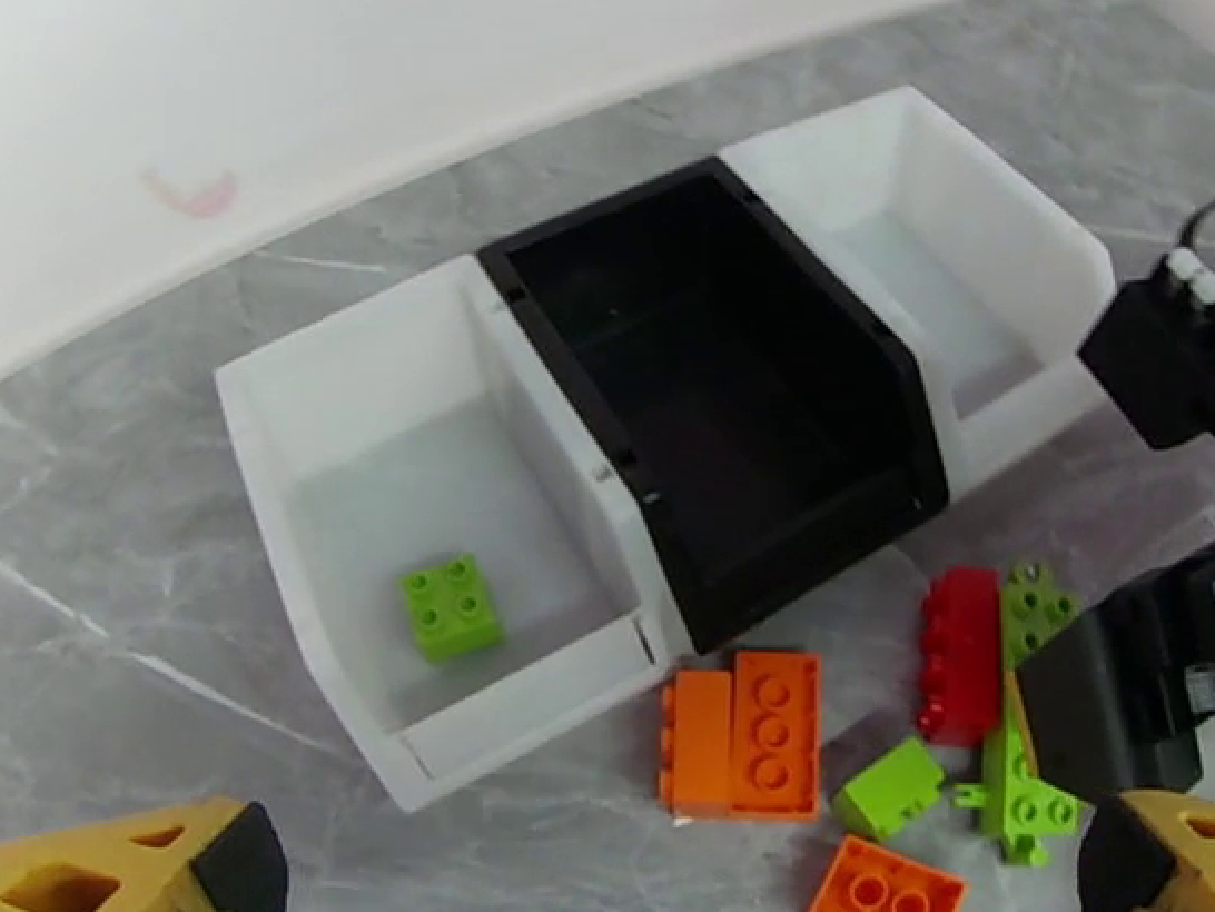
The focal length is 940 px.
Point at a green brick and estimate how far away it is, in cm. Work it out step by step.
Location: (450, 610)
Opposite edges: (436, 566), (465, 653)
Span in the image = √((465 - 436)² + (653 - 566)²) = 92 px
Real span ≈ 3.6 cm
Distance = focal length · real span / span in the image = 940 · 3.6 / 92 = 36.8 cm
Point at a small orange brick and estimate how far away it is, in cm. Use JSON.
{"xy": [699, 699], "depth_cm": 31.8}
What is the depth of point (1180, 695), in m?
0.208
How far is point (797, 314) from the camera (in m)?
0.398
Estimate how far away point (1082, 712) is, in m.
0.226
